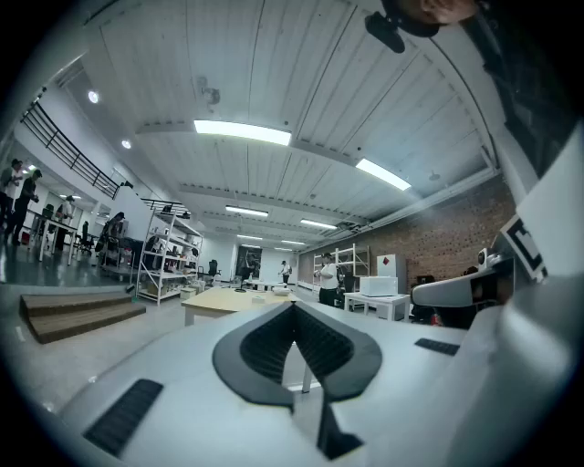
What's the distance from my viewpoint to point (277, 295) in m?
1.56 metres
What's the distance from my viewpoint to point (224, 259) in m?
5.08 metres
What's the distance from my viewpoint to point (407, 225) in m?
3.08 metres
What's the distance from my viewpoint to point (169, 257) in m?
2.43 metres
